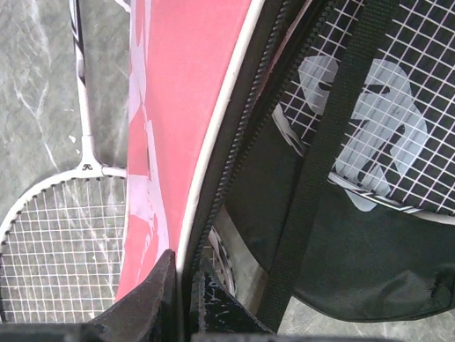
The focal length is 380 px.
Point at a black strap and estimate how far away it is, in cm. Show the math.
Location: (375, 18)
Endpoints: (305, 154), (332, 164)
Size in pixels = sqrt((332 - 305)^2 + (164 - 154)^2) = 29 px
Physical size: about 1.9 cm
Depth = focal length * physical size / size in pixels = 380 * 1.9 / 29 = 24.9 cm
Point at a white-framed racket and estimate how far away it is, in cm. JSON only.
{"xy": [56, 259], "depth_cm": 31.3}
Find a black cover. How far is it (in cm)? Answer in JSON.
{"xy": [396, 266], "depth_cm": 25.0}
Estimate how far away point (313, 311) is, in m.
0.28
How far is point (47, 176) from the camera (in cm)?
30.6
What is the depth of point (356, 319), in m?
0.26
